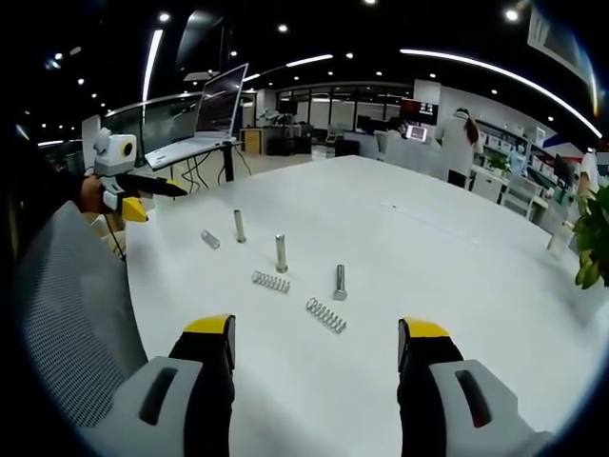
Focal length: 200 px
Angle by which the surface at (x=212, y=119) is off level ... 77°
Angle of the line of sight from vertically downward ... 59°
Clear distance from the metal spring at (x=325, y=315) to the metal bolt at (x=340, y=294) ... 17 mm
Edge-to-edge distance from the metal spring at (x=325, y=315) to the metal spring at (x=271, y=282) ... 32 mm
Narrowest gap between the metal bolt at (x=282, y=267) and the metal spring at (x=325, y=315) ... 61 mm
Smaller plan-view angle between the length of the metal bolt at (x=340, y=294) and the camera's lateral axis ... 87°
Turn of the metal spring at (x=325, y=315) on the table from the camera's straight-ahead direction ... 43°
